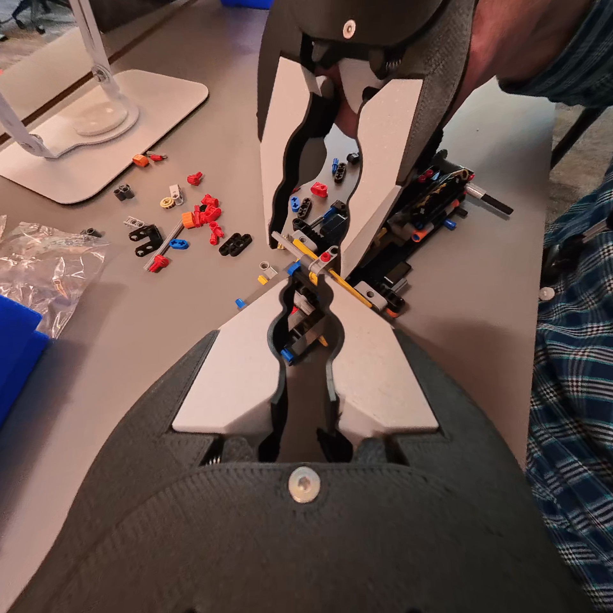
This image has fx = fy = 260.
How far back from the lens is pixel (312, 352)?

171 mm

How far back from the lens is pixel (395, 274)?

184 mm

How far back from the lens is pixel (155, 568)?

40 mm

How far back from the lens is pixel (498, 102)?

270 mm

How far back from the lens is pixel (566, 565)?

173 mm

How far back from the lens is pixel (52, 190)?

262 mm

How far is it from pixel (312, 352) over to pixel (95, 164)?

310 mm

